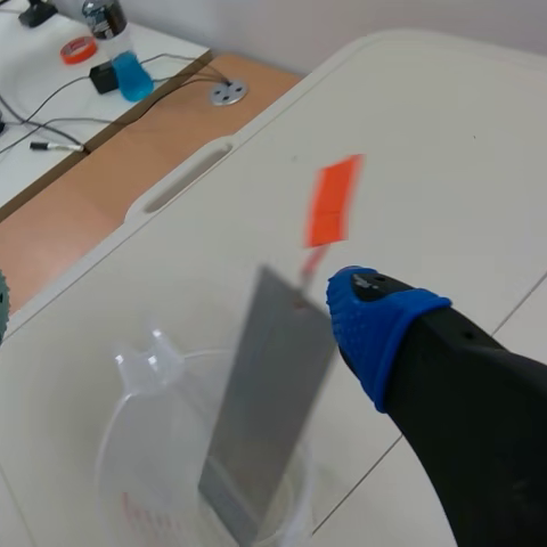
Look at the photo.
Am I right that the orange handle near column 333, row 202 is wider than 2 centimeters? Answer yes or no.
yes

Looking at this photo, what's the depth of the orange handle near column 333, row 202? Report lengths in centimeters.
About 35.0 centimeters.

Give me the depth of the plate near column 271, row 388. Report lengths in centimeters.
The plate near column 271, row 388 sits about 18.2 centimeters away.

